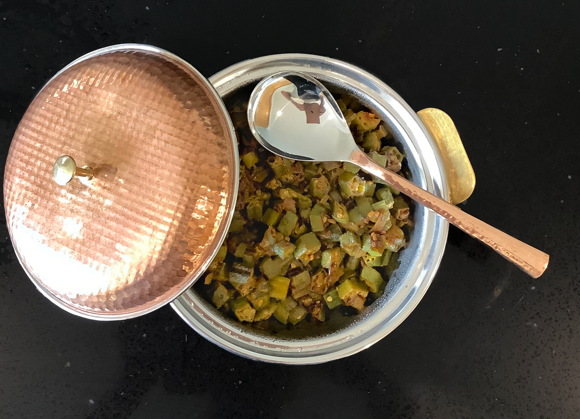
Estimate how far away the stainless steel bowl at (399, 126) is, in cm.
32.8
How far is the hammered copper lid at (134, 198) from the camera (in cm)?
25.9
